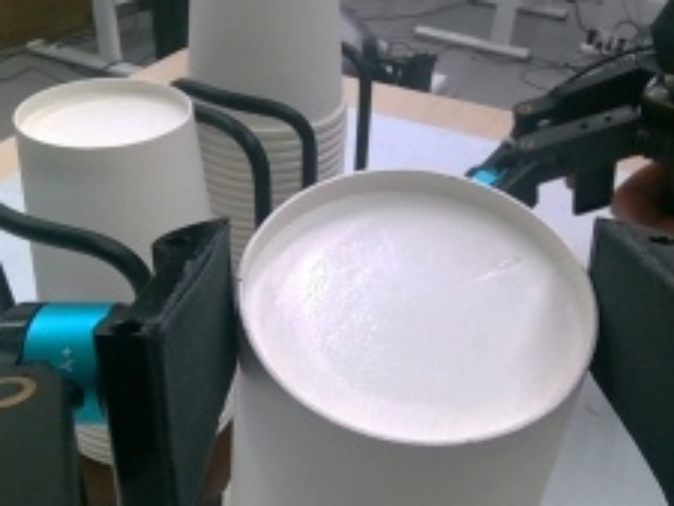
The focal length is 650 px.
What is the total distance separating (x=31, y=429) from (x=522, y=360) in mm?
60

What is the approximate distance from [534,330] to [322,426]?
0.033 meters

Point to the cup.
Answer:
[408,396]

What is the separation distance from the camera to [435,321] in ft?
0.300

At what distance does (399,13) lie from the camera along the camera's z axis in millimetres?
3034

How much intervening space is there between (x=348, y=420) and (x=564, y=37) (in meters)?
3.143

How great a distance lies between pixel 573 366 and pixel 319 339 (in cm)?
3.5

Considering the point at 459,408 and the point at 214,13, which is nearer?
the point at 459,408

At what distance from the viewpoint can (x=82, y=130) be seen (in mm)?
194

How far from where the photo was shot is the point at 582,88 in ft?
0.864

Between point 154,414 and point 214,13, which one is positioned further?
point 214,13

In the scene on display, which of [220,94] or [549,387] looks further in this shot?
[220,94]

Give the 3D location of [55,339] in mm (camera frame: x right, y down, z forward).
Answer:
(-35, 11, 82)

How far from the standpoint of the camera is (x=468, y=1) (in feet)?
10.773

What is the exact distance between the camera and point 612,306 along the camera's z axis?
0.095 m

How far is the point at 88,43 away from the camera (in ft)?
8.000

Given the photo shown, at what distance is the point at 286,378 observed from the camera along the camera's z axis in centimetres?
8.4

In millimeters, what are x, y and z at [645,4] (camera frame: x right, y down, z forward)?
(1626, -1310, 3378)
